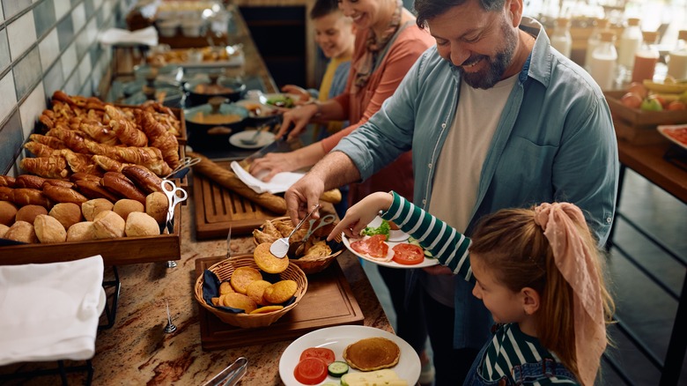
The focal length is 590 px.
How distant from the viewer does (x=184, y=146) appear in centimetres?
205

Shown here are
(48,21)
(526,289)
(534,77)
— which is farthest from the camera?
(48,21)

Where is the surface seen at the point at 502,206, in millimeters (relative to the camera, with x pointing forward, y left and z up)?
(1640, -443, -38)

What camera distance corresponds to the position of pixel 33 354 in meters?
1.03

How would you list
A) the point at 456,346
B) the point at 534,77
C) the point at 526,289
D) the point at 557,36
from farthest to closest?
the point at 557,36 > the point at 456,346 > the point at 534,77 > the point at 526,289

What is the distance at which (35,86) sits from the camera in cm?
198

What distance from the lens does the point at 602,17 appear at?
4129mm

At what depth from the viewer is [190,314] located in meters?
1.49

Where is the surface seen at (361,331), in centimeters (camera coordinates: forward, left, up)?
(137, -4, -32)

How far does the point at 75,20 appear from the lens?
2.77m

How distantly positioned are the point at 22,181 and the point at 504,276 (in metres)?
1.20

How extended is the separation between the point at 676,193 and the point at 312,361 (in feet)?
6.19

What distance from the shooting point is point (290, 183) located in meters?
2.12

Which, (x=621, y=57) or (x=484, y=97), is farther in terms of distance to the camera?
(x=621, y=57)

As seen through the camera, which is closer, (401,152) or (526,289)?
(526,289)

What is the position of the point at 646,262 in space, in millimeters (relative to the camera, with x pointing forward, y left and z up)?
(3990, -2051, -469)

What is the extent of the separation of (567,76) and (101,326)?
132 cm

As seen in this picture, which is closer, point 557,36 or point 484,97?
point 484,97

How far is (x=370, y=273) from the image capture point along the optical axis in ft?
12.5

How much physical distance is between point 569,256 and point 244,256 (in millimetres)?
826

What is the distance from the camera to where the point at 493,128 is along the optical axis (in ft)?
5.38

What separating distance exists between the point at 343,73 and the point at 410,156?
864 mm

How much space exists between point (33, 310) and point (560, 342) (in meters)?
1.05
